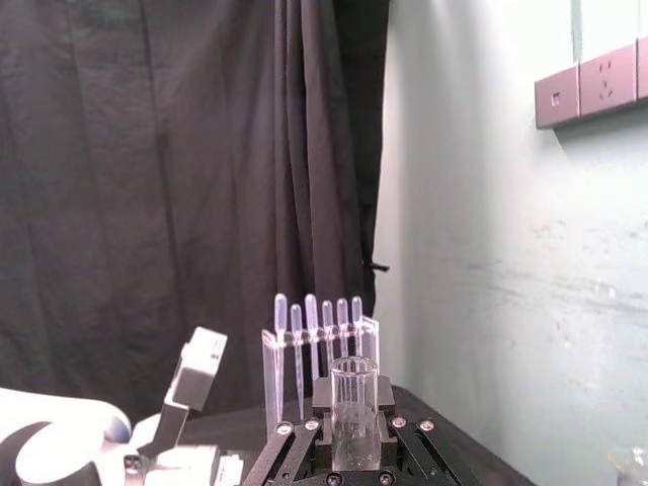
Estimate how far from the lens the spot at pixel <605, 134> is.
approx. 0.661 meters

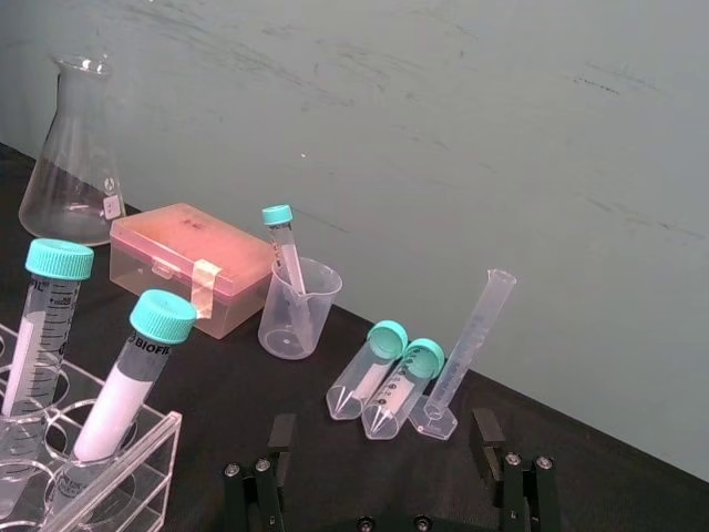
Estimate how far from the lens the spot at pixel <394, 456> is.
approx. 0.300 meters

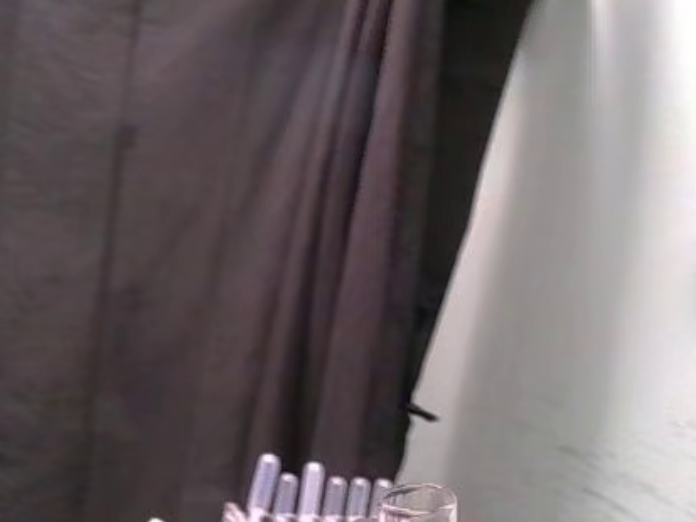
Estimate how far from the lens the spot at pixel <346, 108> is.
approx. 1.053 meters

